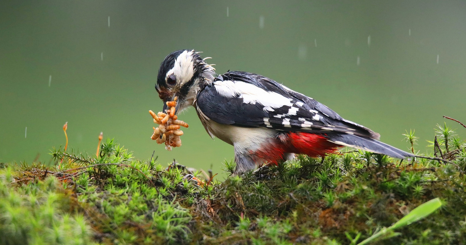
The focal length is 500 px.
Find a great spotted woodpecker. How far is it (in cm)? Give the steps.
Pixel: (259, 113)
Edge pixels: (157, 78), (412, 156)
Apparent span = sqrt((412 - 157)**2 + (156 - 78)**2) = 267 px
Physical span ~ 20.5 cm
Depth = focal length * physical span / apparent span = 500 * 20.5 / 267 = 38.4 cm
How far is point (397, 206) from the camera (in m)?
0.273
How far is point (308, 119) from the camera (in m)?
0.368
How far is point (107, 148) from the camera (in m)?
0.327
